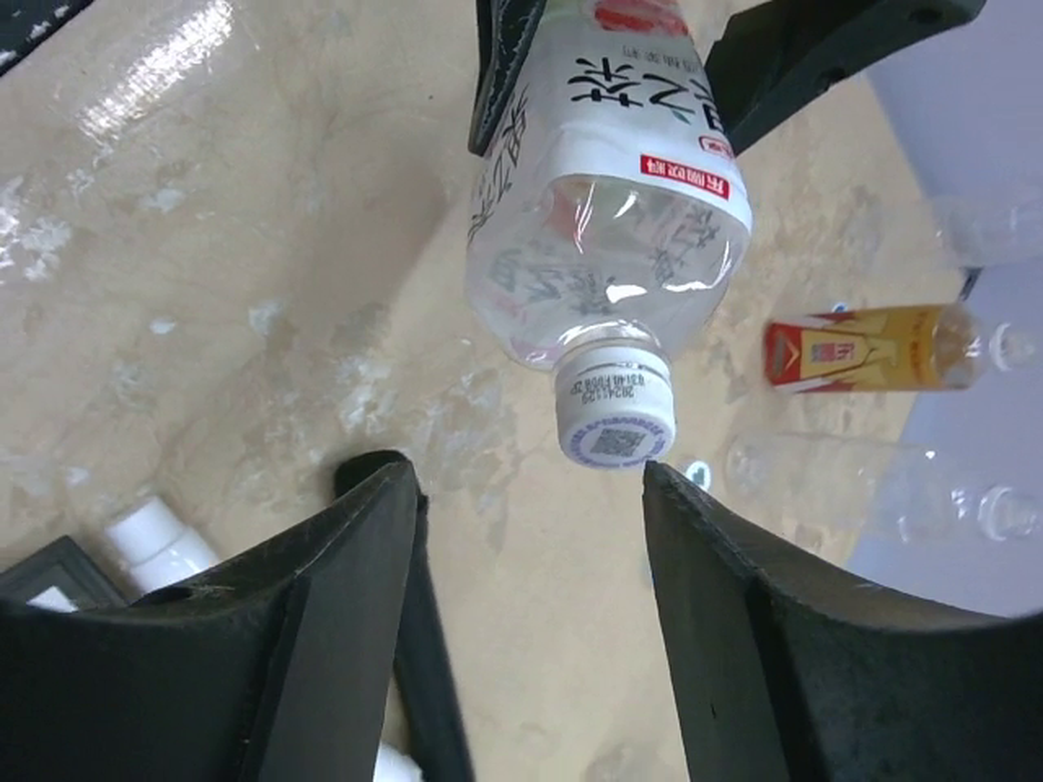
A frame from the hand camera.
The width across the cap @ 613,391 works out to 29 mm.
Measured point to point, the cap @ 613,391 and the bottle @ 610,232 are 43 mm apart.
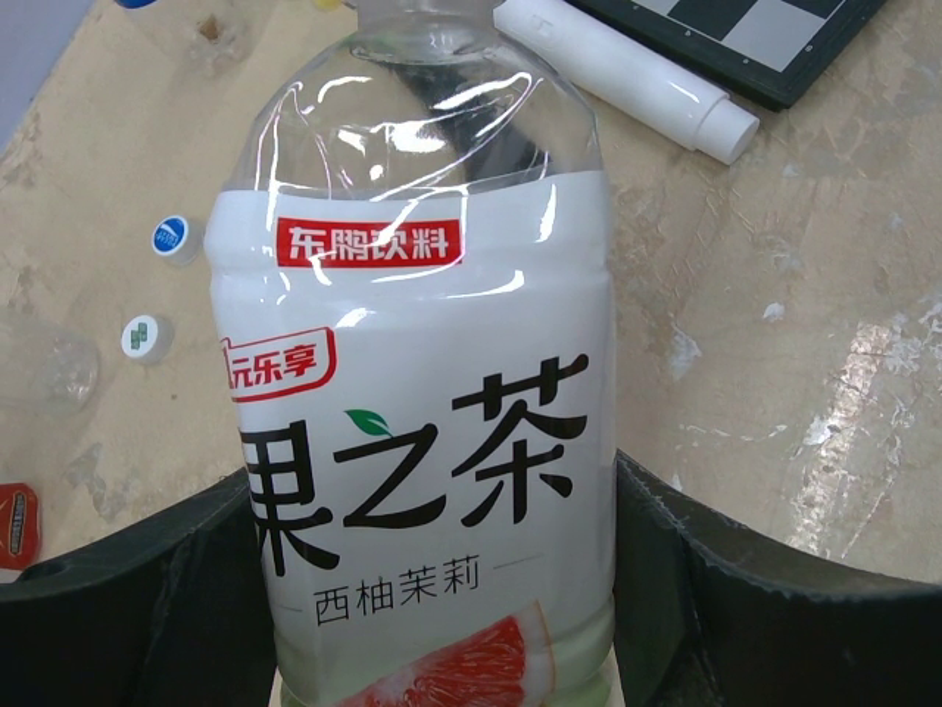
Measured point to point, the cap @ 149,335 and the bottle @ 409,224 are 343 mm apart.
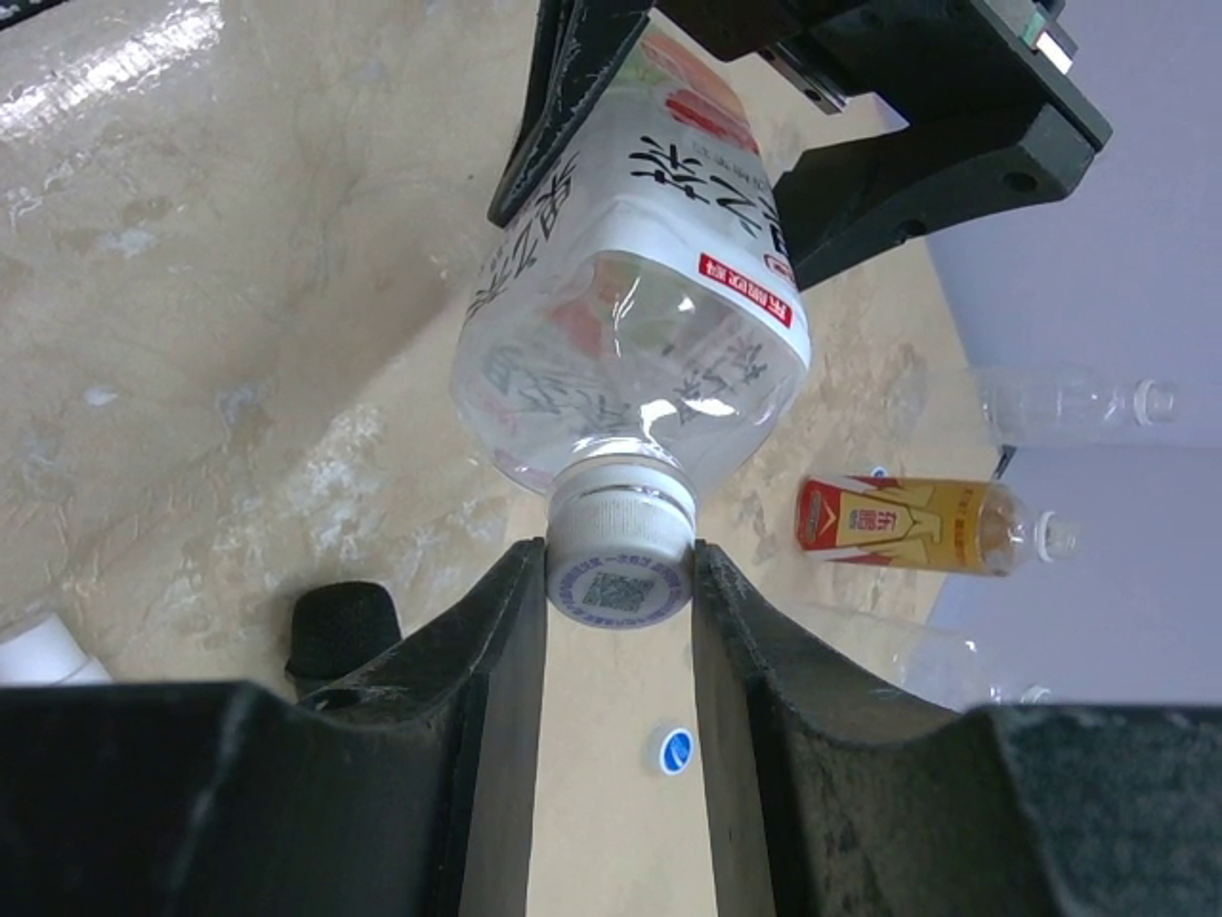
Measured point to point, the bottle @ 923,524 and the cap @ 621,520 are 403 mm apart.
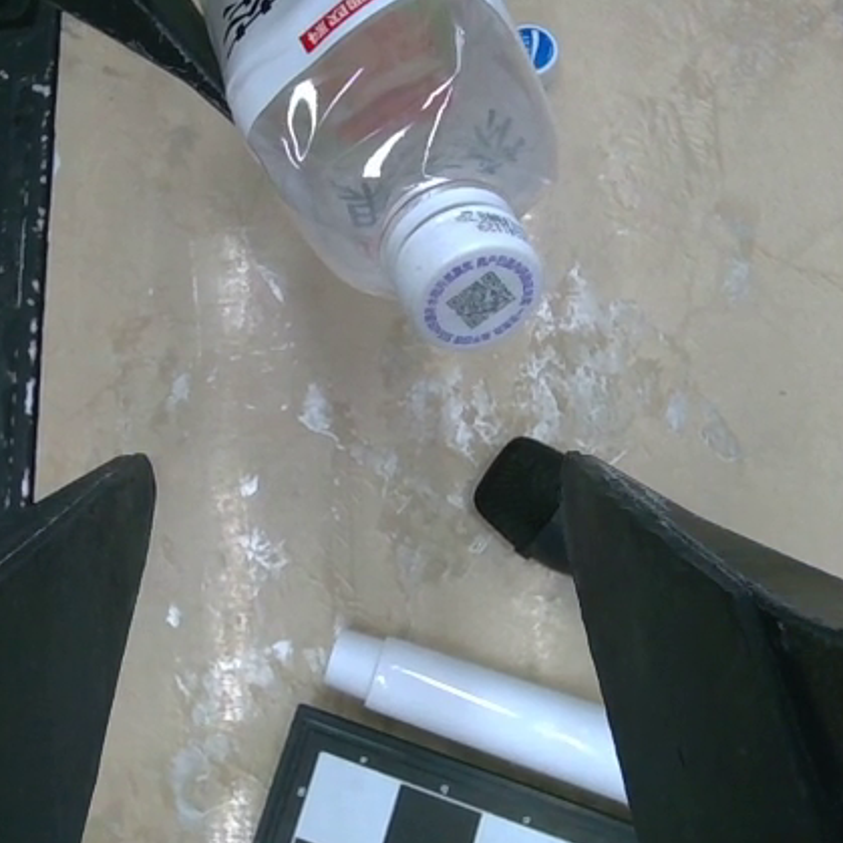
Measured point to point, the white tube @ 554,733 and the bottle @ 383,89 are 264 mm apart.
